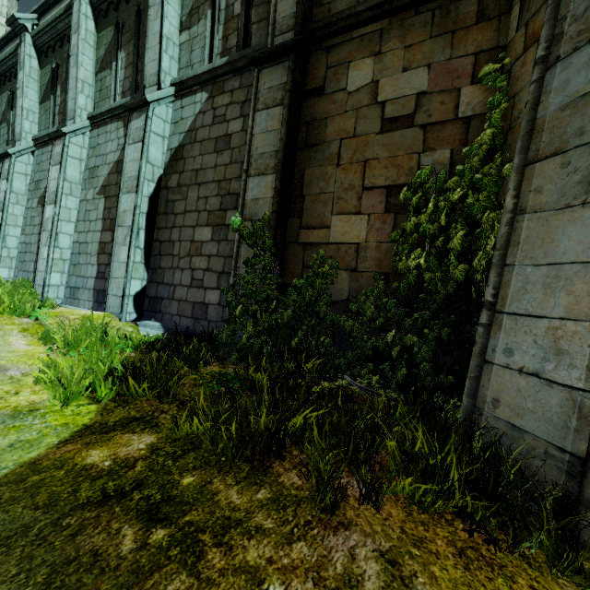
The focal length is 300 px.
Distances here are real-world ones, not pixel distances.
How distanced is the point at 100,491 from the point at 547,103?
4101mm

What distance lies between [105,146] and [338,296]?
8241mm

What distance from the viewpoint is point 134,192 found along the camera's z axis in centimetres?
650

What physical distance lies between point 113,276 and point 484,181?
7.11 meters

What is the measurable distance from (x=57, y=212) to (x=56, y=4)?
7736mm

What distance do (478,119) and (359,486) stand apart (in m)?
4.57

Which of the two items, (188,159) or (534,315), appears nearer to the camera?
(534,315)

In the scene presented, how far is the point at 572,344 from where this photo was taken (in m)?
1.85

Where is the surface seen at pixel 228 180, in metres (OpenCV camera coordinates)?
(-1.34, -2.30, 5.91)

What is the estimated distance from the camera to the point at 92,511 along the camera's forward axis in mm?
1540

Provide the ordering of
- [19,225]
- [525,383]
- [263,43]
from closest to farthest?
[525,383] → [263,43] → [19,225]

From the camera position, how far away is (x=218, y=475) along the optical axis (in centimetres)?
190

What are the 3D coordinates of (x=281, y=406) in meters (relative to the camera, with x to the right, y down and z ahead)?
(-0.11, 0.94, 2.49)

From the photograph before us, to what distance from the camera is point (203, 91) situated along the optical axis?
6.55 meters

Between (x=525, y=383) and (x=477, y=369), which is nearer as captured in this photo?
(x=525, y=383)

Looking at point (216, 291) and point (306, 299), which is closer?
point (306, 299)

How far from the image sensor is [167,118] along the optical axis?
6.93 m

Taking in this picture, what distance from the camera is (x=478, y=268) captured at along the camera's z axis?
335cm

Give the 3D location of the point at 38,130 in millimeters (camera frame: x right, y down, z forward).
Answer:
(-9267, -5940, 10648)

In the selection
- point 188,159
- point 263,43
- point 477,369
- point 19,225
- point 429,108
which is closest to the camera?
point 477,369

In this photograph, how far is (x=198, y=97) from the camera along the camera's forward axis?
6.61 meters

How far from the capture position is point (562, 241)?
202 cm

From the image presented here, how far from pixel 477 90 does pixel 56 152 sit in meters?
10.4
